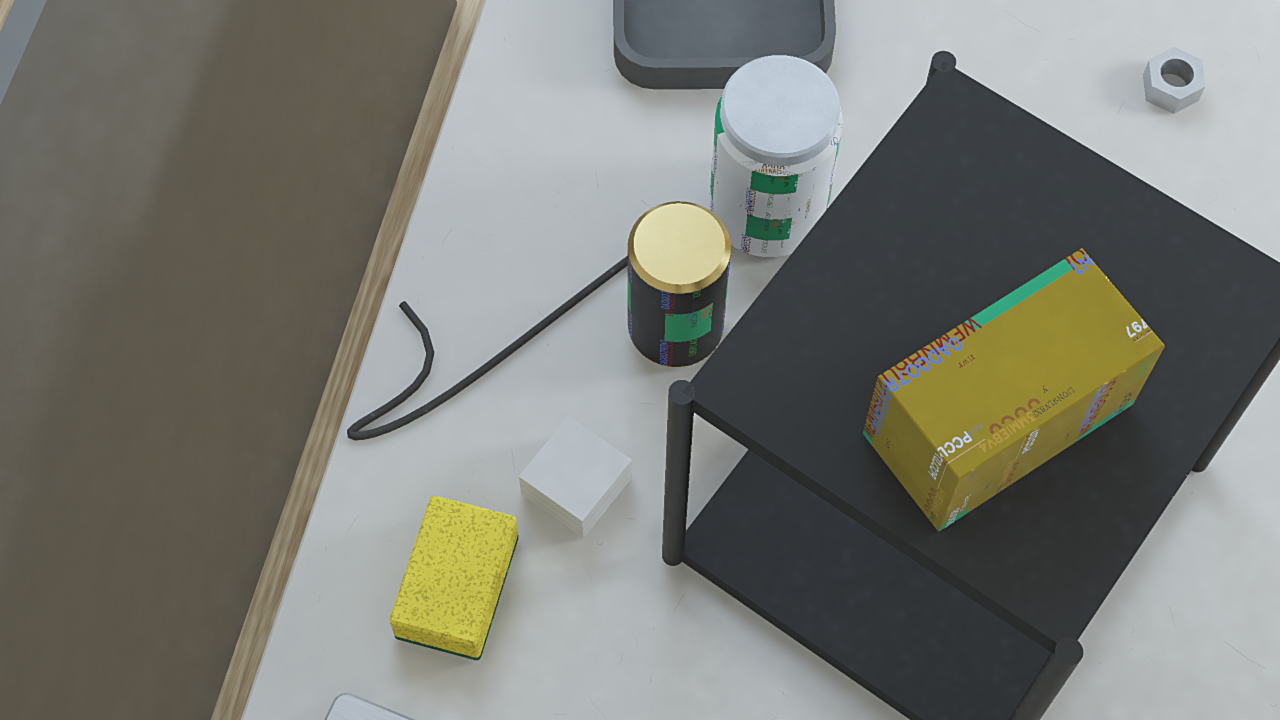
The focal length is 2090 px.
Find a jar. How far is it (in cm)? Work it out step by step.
Position in the image: (774, 153)
Endpoints: (713, 146), (835, 166)
Apparent span = sqrt((835 - 713)^2 + (166 - 146)^2) = 124 px
Real span: about 8.1 cm
Distance from the camera = focal length * real span / apparent span = 2090 * 8.1 / 124 = 136.5 cm
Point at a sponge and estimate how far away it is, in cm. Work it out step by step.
Position in the image: (454, 577)
Endpoints: (432, 648), (476, 506)
Apparent span = sqrt((476 - 432)^2 + (648 - 506)^2) = 149 px
Real span: about 9.5 cm
Distance from the camera = focal length * real span / apparent span = 2090 * 9.5 / 149 = 133.3 cm
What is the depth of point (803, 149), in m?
1.333
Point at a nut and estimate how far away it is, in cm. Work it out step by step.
Position in the image: (1177, 67)
Endpoints: (1146, 67), (1201, 92)
Apparent span = sqrt((1201 - 1146)^2 + (92 - 67)^2) = 60 px
Real span: about 4.2 cm
Distance from the camera = focal length * real span / apparent span = 2090 * 4.2 / 60 = 146.3 cm
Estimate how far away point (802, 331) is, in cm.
114.0
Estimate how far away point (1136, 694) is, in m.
1.329
